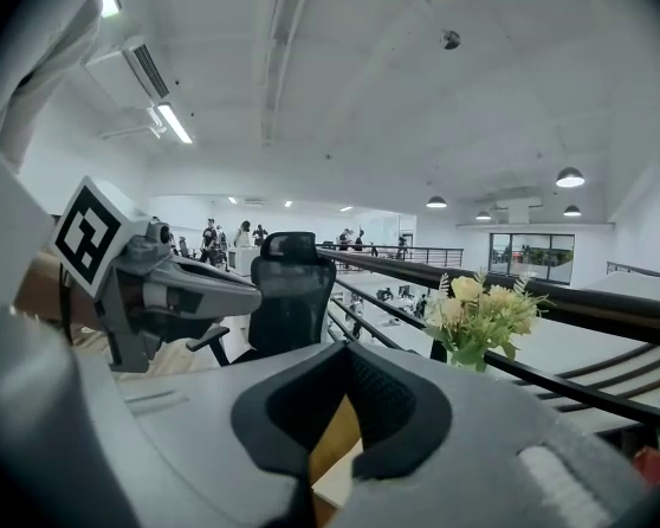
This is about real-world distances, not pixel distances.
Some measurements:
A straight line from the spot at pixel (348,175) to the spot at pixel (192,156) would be 353.2 cm long.
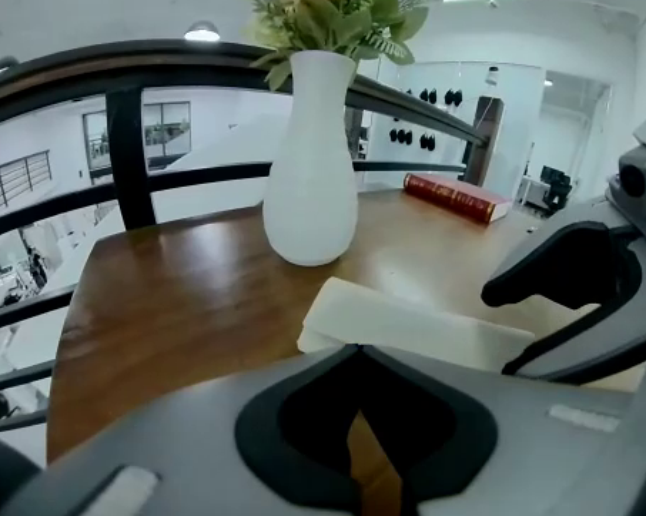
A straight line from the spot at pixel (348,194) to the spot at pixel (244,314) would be 14.4 cm long.
